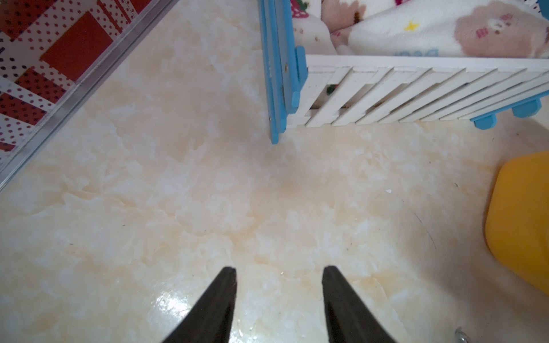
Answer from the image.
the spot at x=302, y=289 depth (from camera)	20 cm
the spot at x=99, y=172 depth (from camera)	18 cm
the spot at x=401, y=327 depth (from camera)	21 cm
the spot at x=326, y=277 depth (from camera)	9 cm
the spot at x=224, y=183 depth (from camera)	20 cm
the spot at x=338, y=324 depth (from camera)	8 cm
